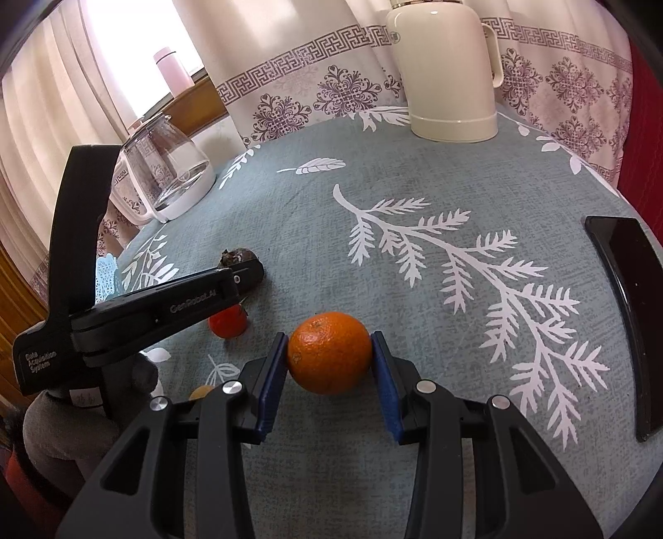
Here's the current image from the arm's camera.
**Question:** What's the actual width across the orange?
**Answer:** about 37 mm

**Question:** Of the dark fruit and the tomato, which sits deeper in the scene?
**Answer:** the dark fruit

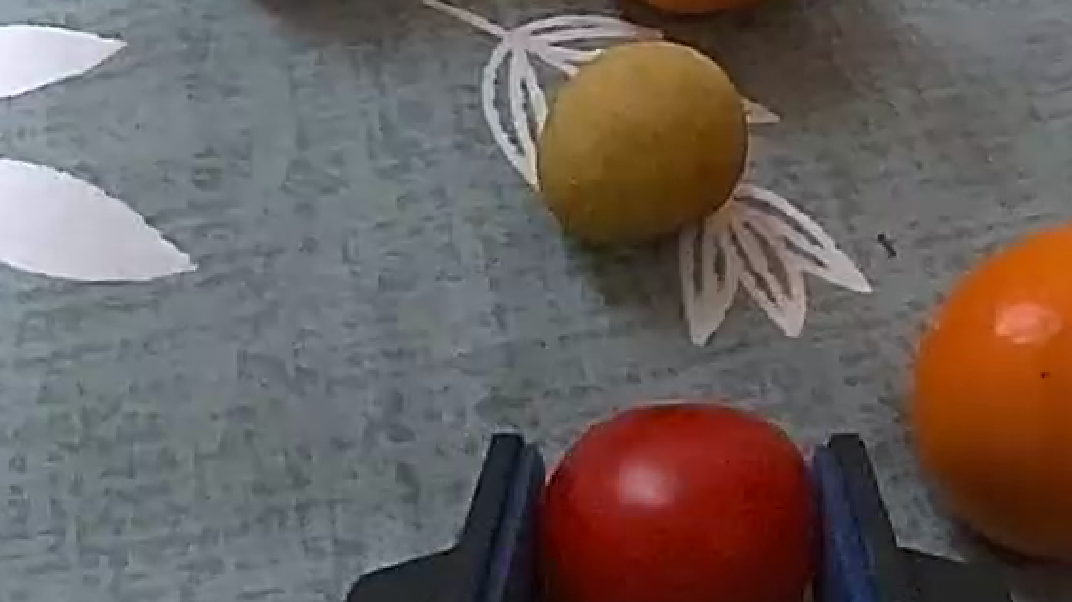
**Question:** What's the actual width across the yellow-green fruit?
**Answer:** about 29 mm

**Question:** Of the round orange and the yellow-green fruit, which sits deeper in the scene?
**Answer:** the yellow-green fruit

